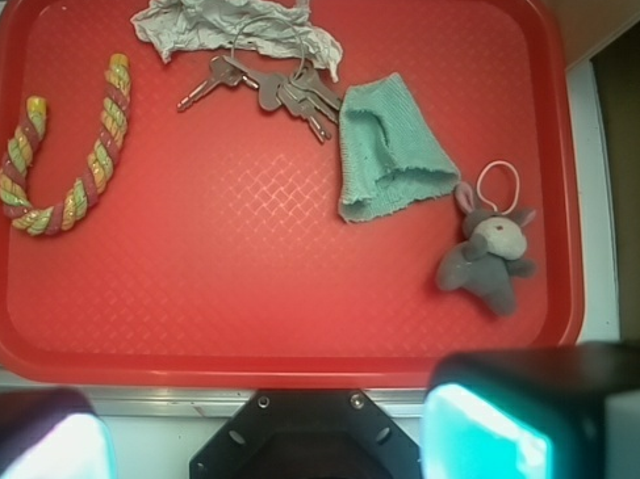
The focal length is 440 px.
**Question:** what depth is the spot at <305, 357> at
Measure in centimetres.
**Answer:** Roughly 28.3cm from the viewpoint.

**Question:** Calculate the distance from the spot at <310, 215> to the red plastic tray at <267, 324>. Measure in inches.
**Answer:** ~3.1in

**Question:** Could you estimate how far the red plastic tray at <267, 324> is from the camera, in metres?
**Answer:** Roughly 0.283m.

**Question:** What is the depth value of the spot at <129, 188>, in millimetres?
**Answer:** It's roughly 283mm from the lens.

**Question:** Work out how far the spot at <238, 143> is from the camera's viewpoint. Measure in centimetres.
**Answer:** Estimated at 29.7cm.

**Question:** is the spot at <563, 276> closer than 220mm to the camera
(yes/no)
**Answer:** no

